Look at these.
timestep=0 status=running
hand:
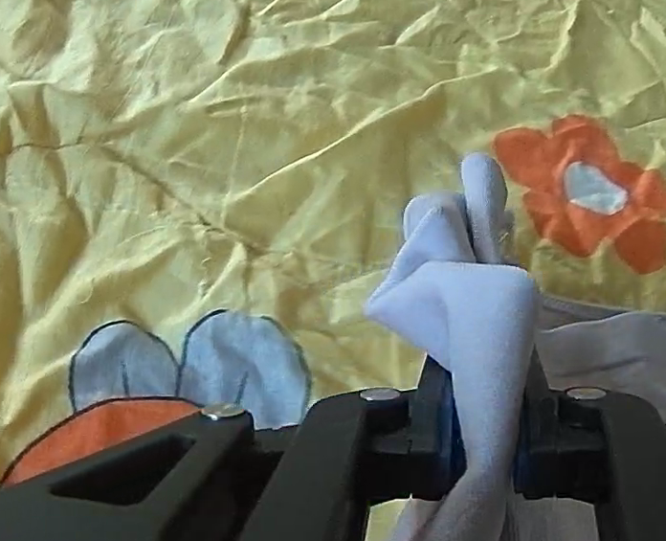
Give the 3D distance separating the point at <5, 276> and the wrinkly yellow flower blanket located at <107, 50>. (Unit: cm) around 12.5cm
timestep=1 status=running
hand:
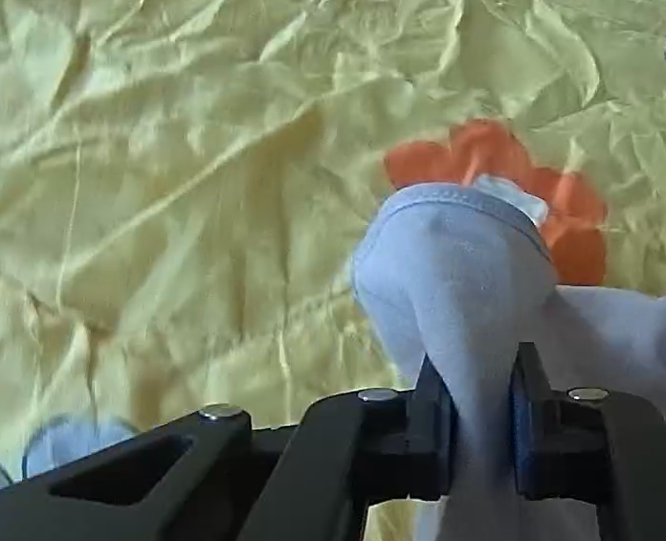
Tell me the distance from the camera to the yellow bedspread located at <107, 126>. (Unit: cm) around 25.1cm
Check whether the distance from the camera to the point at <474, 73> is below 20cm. no
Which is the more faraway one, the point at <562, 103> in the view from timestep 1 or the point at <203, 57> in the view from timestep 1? the point at <562, 103> in the view from timestep 1
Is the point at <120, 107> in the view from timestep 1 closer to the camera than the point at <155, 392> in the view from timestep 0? no
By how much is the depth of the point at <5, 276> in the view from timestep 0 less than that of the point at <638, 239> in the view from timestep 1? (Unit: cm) 6.3cm
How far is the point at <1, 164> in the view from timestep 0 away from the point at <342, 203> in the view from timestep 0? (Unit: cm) around 13.3cm
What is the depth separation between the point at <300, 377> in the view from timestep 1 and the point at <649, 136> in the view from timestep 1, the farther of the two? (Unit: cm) around 14.6cm
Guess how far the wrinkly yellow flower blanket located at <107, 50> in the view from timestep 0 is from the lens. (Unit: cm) around 29.9cm
